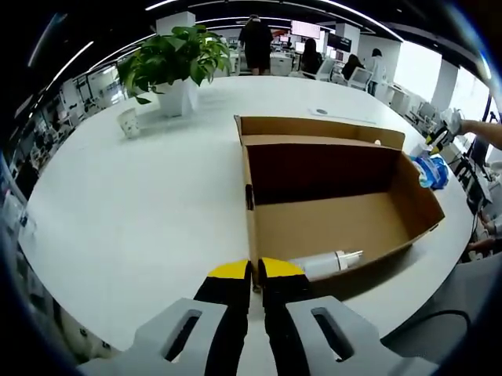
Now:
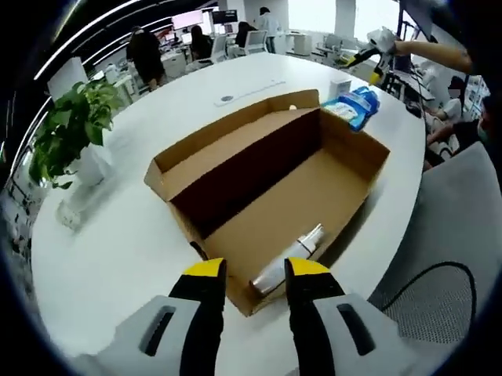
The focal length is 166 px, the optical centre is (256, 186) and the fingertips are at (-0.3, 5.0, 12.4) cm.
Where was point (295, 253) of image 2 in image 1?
[327, 264]
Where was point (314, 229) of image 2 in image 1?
[354, 252]
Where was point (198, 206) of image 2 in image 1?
[264, 170]
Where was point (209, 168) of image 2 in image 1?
[292, 142]
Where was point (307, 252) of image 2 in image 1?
[337, 268]
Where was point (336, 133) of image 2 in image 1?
[406, 180]
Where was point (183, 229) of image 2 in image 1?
[245, 172]
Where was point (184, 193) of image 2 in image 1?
[261, 148]
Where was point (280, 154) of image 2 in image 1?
[352, 172]
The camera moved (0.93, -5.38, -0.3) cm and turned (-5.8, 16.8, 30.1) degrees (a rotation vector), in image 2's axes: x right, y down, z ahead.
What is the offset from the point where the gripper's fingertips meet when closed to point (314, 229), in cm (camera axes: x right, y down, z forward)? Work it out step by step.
In image 1: (354, 252)
Lens distortion: noticeable, but triangulation still works here
Corrected for the turn = (354, 252) rotated by (5.8, -16.8, -30.1) degrees = (309, 189)
Parallax in y = 189 - 229 = -40 px
Pixels from centre = 189 - 186 = 3 px
Depth = (focal length * move down - pixels from centre * move ahead) / parallax = (166 * (-5.38) - 3 * (-0.3)) / (-40) = (-893.08 - (-0.9)) / (-40) = -892.18 / (-40) = 22.3 cm
Right of the camera ≈ 8.3 cm
Down from the camera ≈ 6.1 cm
Offset = (right, down, depth) - fingertips = (8.3, 6.1, 22.3) - (-0.3, 5.0, 12.4) = (8.6, 1.1, 9.9) cm
Between the fingers? no
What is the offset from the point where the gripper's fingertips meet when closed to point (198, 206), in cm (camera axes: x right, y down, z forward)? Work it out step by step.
In image 1: (264, 170)
Lens distortion: small
Corrected for the turn = (264, 170) rotated by (5.8, -16.8, -30.1) degrees = (202, 164)
Parallax in y = 164 - 206 = -42 px
Pixels from centre = 164 - 186 = -22 px
Depth = (focal length * move down - pixels from centre * move ahead) / parallax = (166 * (-5.38) - (-22) * (-0.3)) / (-42) = (-893.08 - 6.6) / (-42) = -899.68 / (-42) = 21.4 cm
Right of the camera ≈ -7.8 cm
Down from the camera ≈ 2.7 cm
Offset = (right, down, depth) - fingertips = (-7.8, 2.7, 21.4) - (-0.3, 5.0, 12.4) = (-7.5, -2.3, 9.0) cm
Between the fingers? no
